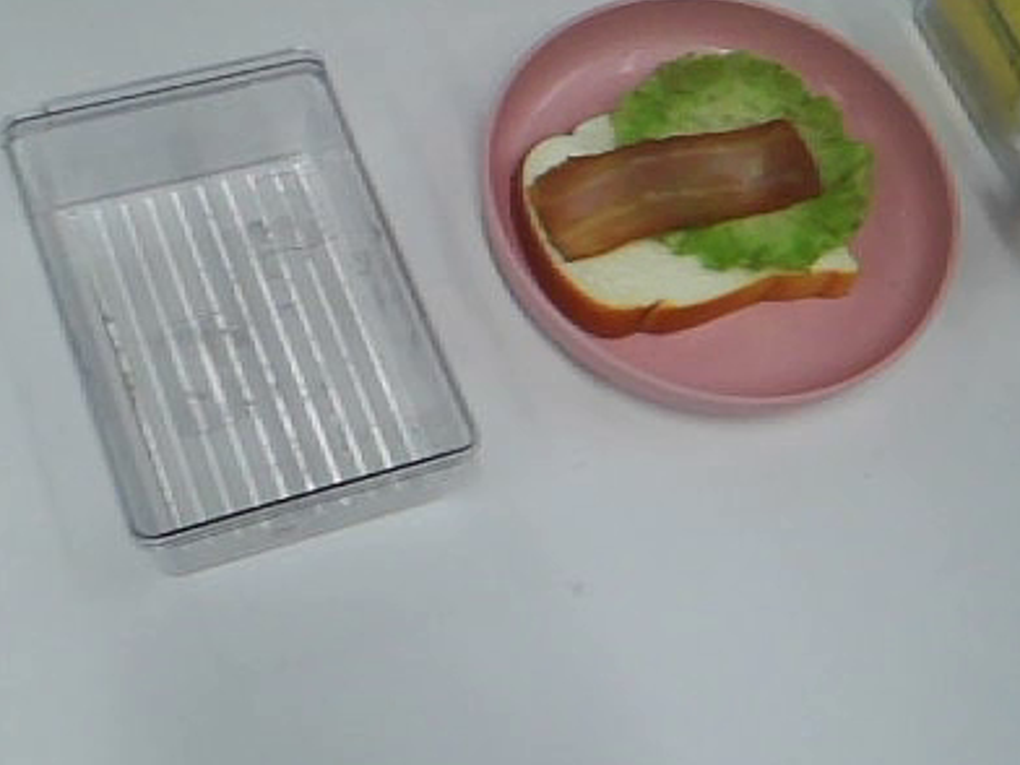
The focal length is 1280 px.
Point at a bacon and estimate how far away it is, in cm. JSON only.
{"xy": [604, 201], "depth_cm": 53.8}
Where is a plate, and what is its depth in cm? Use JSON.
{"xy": [766, 352], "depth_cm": 55.5}
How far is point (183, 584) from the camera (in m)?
0.49
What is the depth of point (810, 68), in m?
0.59
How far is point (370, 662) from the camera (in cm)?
49.1
